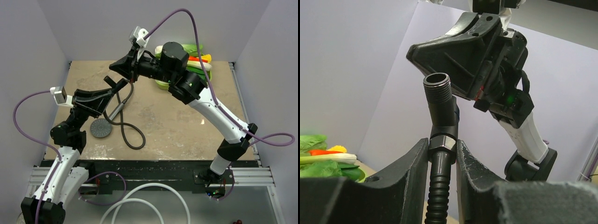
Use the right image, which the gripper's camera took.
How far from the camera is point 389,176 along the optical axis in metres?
0.076

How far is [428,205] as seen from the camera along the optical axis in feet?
0.360

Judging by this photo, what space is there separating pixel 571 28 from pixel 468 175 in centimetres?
276.2

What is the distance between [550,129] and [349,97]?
0.901 metres

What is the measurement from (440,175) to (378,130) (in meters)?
0.973

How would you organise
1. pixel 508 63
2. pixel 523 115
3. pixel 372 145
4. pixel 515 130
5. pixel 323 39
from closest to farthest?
pixel 508 63 → pixel 523 115 → pixel 515 130 → pixel 323 39 → pixel 372 145

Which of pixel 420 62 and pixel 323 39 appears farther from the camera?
pixel 323 39

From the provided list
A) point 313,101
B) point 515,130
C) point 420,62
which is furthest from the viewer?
point 313,101

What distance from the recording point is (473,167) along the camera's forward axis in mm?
90

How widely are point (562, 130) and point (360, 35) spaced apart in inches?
36.81

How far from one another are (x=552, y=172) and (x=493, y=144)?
27.0cm

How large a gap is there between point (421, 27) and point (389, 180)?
101.7 centimetres

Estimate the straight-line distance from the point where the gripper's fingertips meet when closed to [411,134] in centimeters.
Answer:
83.0

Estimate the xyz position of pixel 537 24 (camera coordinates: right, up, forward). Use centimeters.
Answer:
(109.0, 113.4, 228.2)

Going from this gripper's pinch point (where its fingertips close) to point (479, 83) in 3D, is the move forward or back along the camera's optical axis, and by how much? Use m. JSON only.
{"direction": "forward", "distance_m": 0.060}

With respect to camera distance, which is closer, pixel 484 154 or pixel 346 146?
pixel 484 154

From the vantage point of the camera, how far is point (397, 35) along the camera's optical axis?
0.948 metres

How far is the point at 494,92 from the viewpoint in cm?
28.8

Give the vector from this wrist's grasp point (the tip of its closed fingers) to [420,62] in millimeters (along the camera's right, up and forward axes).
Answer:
(-20, 69, 11)

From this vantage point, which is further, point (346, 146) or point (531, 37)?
point (346, 146)

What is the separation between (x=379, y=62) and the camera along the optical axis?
35.71 inches

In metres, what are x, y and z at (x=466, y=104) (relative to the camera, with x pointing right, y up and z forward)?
(0.069, 0.044, 0.869)

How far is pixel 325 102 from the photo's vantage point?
2.347 ft

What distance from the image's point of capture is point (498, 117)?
1.214 ft

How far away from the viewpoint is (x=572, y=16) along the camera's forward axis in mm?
2184

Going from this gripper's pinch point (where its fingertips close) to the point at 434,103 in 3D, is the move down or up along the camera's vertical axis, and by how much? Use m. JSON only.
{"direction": "up", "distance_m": 0.033}

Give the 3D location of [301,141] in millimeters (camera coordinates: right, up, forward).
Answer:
(-530, -97, 630)
